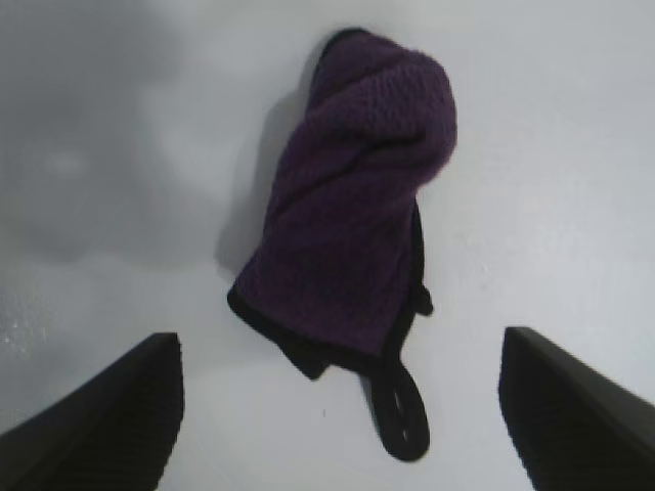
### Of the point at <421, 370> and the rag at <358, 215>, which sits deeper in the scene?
point at <421, 370>

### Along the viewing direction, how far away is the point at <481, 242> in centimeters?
19

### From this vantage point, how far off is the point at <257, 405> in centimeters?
20

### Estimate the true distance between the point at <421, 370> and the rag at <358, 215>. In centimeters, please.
7

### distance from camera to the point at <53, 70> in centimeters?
19

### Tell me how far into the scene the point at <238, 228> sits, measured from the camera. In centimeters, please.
19

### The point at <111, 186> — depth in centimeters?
19

